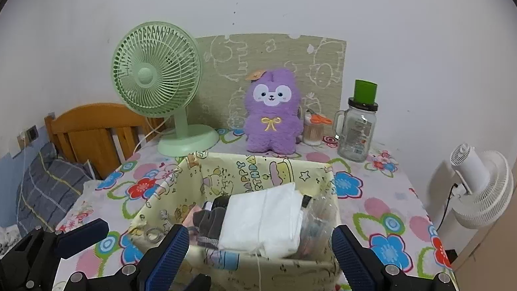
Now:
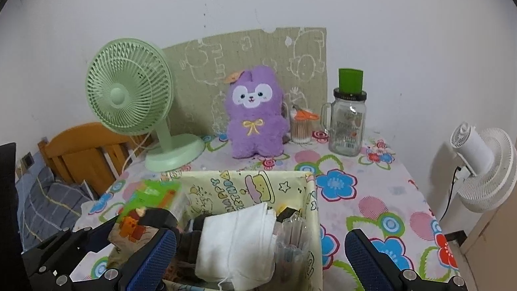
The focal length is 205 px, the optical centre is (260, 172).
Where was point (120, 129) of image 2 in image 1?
[141, 109]
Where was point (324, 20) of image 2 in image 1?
[346, 33]
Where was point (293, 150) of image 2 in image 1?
[304, 151]
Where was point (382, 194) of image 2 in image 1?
[385, 198]
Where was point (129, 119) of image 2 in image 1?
[153, 100]
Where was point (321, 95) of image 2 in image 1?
[335, 103]
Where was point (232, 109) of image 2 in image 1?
[252, 105]
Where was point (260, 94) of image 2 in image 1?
[280, 94]
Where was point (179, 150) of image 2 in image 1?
[195, 138]
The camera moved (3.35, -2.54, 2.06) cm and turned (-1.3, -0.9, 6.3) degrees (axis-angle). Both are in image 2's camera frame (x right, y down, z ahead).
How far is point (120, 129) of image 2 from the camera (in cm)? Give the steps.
In image 1: (141, 109)
Lens distortion: too large to triangulate
Depth ≈ 36.2 cm
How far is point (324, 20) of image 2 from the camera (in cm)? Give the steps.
In image 1: (346, 33)
Lens distortion: too large to triangulate
Depth ≈ 37.9 cm
